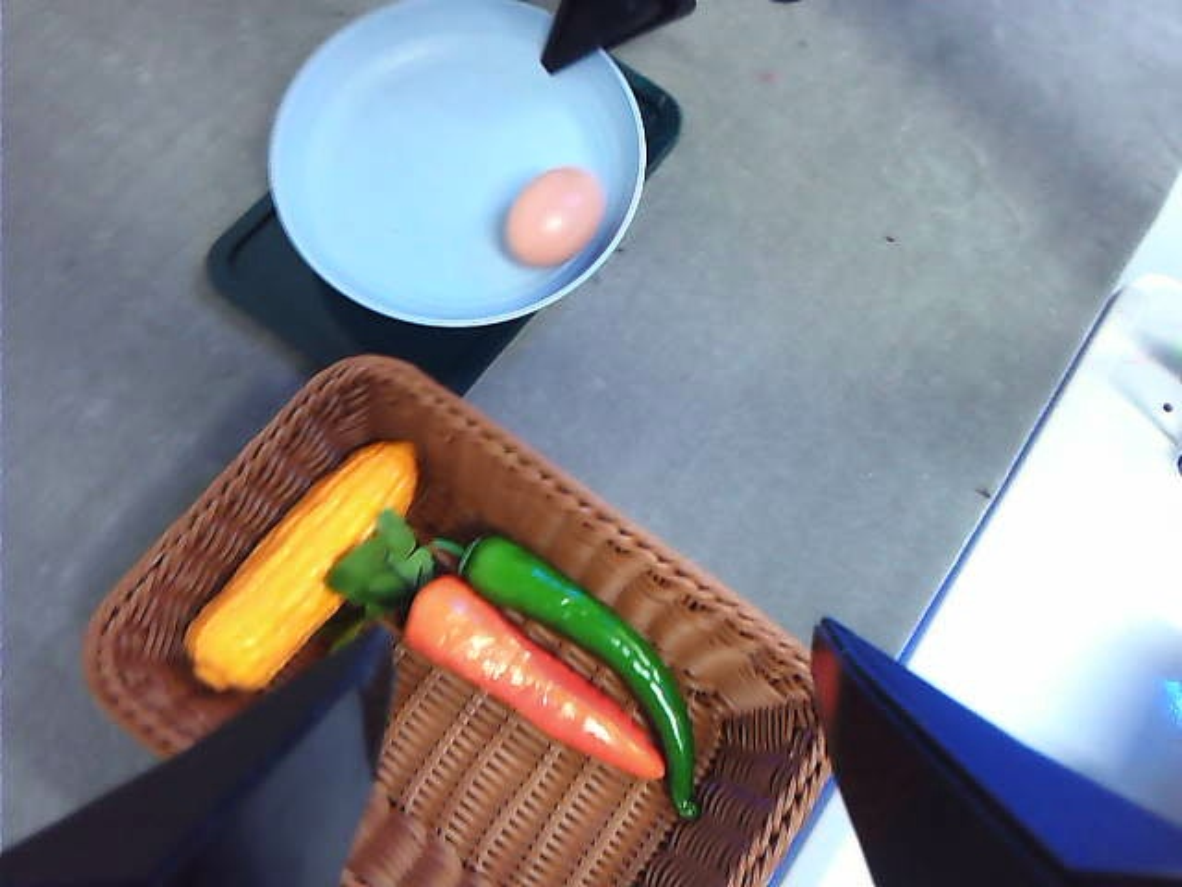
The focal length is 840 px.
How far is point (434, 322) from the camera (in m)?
0.46
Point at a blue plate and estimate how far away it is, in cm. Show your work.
Location: (425, 115)
Edge pixels: (270, 163), (643, 163)
Apparent span = 643 - 270 = 373 px
Physical span: about 20.8 cm
Distance from the camera = focal length * physical span / apparent span = 840 * 20.8 / 373 = 46.8 cm
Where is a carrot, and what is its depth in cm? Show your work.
Location: (457, 629)
Edge pixels: (416, 597), (641, 777)
Apparent span = sqrt((641 - 416)^2 + (777 - 597)^2) = 288 px
Physical span: about 13.4 cm
Distance from the camera = focal length * physical span / apparent span = 840 * 13.4 / 288 = 39.1 cm
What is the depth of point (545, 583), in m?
0.40
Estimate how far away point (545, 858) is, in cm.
39.6
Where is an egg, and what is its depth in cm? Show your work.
Location: (556, 213)
Edge pixels: (514, 257), (594, 178)
Apparent span = sqrt((594 - 514)^2 + (257 - 178)^2) = 112 px
Physical span: about 6.7 cm
Distance from the camera = focal length * physical span / apparent span = 840 * 6.7 / 112 = 50.2 cm
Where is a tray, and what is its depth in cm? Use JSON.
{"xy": [255, 268], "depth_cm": 48.4}
